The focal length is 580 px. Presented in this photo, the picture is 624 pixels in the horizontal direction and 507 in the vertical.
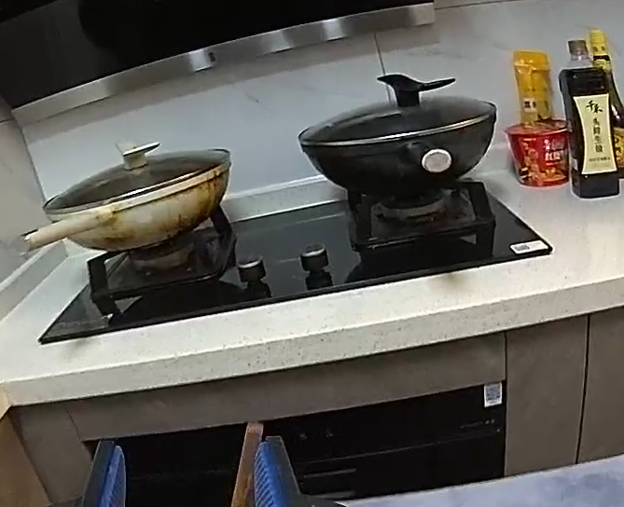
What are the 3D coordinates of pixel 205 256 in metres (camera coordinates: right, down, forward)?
(-0.172, 0.005, 0.932)

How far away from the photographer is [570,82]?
2.872 feet

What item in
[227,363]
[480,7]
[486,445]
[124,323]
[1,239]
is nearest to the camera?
[227,363]

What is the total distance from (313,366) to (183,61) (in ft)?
2.23

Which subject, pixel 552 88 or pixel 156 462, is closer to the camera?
pixel 156 462

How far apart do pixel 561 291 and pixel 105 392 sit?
58.9 centimetres

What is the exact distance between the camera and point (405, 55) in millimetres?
1131

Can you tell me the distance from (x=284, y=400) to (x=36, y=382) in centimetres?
33.2

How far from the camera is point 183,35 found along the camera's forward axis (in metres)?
1.03

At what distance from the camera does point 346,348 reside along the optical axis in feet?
2.22

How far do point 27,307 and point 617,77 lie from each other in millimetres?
1336

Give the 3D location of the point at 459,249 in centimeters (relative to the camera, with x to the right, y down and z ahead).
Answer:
(21.1, -0.9, 80.8)

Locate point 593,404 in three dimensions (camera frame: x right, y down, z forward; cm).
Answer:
(40.4, 19.3, 72.3)

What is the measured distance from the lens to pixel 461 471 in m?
0.76

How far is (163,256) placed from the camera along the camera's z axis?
945 mm

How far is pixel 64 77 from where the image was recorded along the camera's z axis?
1.05 meters

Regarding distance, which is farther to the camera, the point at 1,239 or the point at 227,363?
the point at 1,239

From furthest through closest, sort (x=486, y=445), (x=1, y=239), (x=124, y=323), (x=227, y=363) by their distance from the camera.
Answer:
(x=1, y=239) > (x=124, y=323) > (x=486, y=445) > (x=227, y=363)

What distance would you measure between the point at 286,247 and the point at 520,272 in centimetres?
39.9

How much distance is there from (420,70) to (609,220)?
50.4 cm

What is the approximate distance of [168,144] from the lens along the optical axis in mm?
1185

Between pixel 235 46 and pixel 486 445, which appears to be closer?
pixel 486 445

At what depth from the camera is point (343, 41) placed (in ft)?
3.68
